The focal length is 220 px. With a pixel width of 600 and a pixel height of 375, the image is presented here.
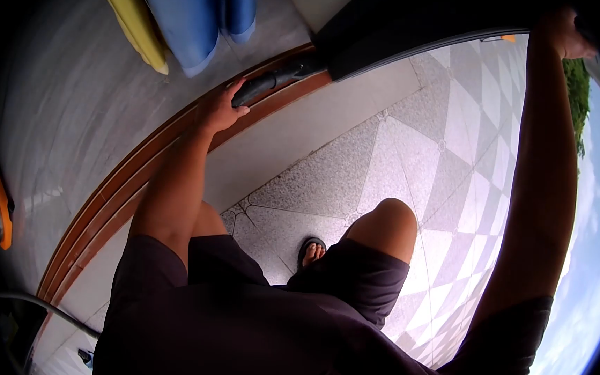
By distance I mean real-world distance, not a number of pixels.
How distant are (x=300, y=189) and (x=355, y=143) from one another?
25.1cm

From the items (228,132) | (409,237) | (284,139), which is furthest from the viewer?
(284,139)

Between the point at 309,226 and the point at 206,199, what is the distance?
355 mm

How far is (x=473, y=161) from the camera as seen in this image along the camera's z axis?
3.269 ft

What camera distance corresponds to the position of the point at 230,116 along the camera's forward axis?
0.426 metres

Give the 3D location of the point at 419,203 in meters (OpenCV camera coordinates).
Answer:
(0.558, 0.071, 0.897)

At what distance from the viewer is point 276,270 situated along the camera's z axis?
0.736m

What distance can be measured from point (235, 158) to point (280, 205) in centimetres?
20.9

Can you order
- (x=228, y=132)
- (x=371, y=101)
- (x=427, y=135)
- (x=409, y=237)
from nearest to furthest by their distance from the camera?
1. (x=409, y=237)
2. (x=228, y=132)
3. (x=371, y=101)
4. (x=427, y=135)

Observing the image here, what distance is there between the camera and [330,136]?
0.688 metres

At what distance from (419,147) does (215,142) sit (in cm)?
81.1

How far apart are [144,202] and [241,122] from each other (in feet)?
1.345

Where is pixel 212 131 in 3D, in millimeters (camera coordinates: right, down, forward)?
(-173, -112, 391)

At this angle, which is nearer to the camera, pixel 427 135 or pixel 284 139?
pixel 284 139

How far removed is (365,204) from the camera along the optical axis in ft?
2.601

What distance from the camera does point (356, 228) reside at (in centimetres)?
47.5

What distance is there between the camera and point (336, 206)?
75.3 centimetres

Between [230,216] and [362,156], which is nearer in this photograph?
[230,216]

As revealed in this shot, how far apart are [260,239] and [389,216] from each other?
42.6 cm

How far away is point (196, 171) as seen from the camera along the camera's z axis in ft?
1.081

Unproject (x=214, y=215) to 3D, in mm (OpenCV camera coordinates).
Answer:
(-168, 54, 394)

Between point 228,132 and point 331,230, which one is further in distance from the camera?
point 331,230

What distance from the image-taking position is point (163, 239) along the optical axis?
0.768 feet
